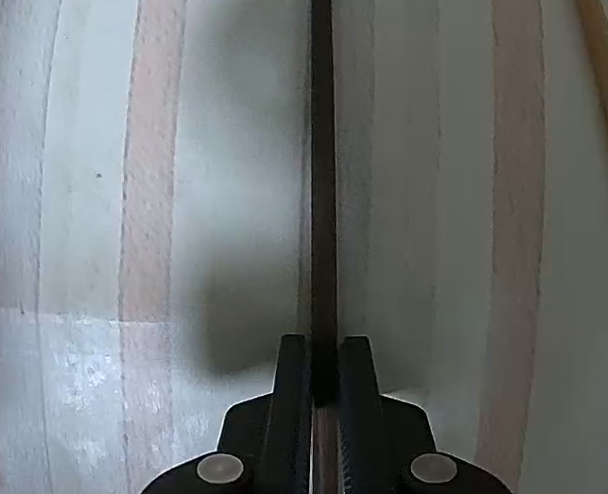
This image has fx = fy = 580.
From where the picture was taken, the spot at pixel (x=94, y=85) is about 127 mm away.
From the viewpoint of this photo, the spot at pixel (x=462, y=354) is 132 mm away.
The distance between the lens and the spot at pixel (x=408, y=382) is 132 mm.
The camera sees the spot at pixel (x=76, y=461) at a depth of 131 mm.
Between the spot at pixel (x=408, y=382) and the spot at pixel (x=76, y=461), the distance is 84 mm.
The spot at pixel (x=143, y=23) is at a depth of 126 mm.
